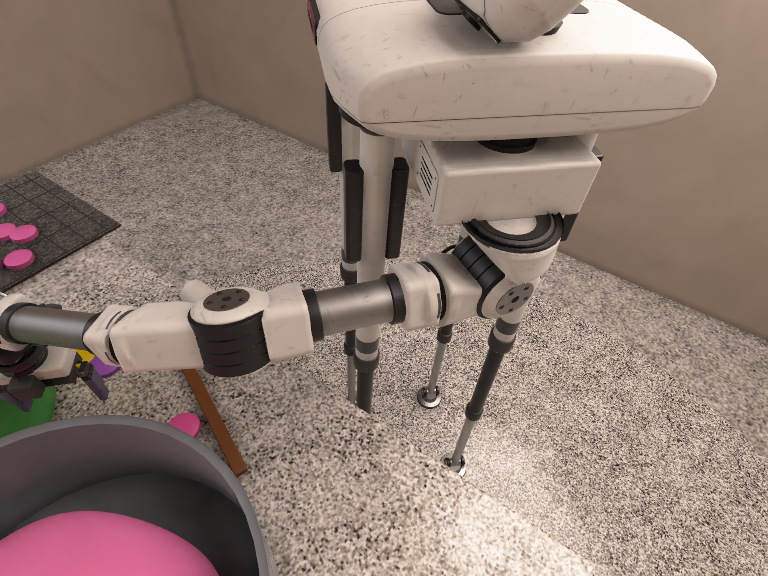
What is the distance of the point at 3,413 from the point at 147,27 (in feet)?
9.776

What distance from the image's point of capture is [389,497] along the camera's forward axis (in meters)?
0.831

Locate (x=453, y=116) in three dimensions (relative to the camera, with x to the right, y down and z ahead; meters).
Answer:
(0.070, -0.173, 0.446)

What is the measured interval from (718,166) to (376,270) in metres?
1.738

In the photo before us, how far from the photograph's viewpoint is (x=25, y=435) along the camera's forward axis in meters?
0.655

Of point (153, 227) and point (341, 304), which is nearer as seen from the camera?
point (341, 304)

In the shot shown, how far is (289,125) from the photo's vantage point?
301.4 cm

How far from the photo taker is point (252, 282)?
2.146m

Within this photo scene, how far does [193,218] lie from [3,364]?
1.965 m

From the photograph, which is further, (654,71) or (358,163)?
(358,163)

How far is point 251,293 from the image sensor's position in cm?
52.4

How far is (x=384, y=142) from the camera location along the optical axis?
57.0 cm

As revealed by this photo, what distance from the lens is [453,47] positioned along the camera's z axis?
42.2 centimetres

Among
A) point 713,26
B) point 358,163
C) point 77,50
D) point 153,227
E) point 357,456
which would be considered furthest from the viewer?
point 77,50

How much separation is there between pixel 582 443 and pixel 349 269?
1.199m

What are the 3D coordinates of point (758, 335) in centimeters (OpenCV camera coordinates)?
(175.3, 22.2, 206.3)

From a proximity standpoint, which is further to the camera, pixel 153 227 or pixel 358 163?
pixel 153 227

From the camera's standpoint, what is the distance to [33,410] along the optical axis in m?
0.840

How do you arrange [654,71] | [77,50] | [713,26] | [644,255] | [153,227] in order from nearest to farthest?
[654,71], [713,26], [644,255], [153,227], [77,50]

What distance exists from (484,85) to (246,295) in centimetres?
34.2

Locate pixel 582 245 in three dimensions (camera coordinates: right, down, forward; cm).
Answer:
(103.6, -22.2, 230.0)

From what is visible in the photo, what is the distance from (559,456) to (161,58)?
340.7cm

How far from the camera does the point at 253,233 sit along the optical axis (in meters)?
2.386
